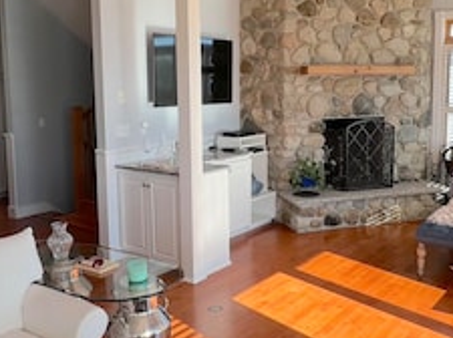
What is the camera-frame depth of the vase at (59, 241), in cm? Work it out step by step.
Edges: (66, 221), (54, 261)
Real size across the view ≈ 22.9 cm
Size in the image = √((66 − 54)² + (261 − 221)²) = 42 px
Focal length ≈ 540 px
Depth = focal length × real size ÷ size in the image = 540 × 22.9 ÷ 42 = 294.4 cm
